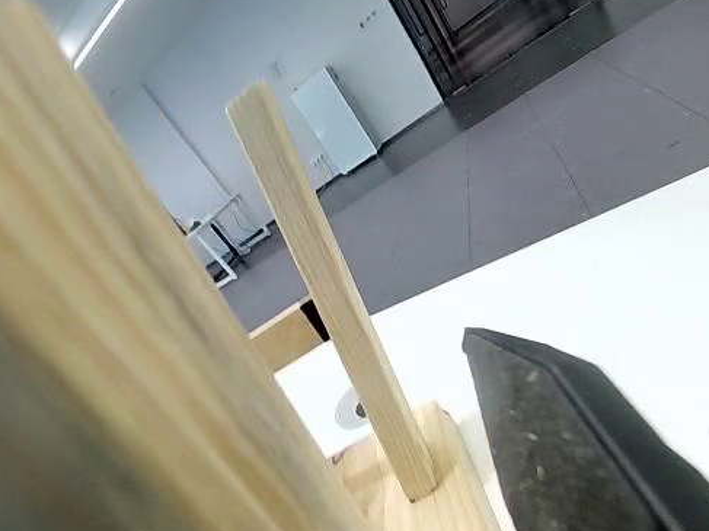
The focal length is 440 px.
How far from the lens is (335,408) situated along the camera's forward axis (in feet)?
1.258

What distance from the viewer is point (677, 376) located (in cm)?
23.0

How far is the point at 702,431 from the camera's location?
0.656 feet

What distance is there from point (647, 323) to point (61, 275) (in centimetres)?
29.9

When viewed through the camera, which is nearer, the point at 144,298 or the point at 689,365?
the point at 144,298

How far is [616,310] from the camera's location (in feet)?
0.950

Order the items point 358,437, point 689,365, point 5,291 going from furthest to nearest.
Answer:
point 358,437
point 689,365
point 5,291

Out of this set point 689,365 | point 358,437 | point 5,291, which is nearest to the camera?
point 5,291

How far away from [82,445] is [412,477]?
21.6 cm

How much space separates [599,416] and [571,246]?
348 millimetres

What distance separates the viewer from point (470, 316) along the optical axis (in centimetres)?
37.8

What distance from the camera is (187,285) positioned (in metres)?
0.069

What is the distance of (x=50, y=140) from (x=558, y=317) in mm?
319

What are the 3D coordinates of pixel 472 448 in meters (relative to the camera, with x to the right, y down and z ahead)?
(0.070, 0.109, 0.260)

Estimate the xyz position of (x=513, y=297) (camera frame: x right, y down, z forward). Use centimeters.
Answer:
(12.7, 2.7, 36.5)

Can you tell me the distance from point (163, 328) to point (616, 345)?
27.6 centimetres

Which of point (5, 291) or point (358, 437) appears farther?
point (358, 437)

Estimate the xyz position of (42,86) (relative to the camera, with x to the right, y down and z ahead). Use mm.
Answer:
(-43, -24, 60)

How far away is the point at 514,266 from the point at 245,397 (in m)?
0.371

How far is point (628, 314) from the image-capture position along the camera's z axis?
28.1 centimetres

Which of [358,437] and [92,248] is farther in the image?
[358,437]

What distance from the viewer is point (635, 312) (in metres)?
0.280

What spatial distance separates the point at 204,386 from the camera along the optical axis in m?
0.060
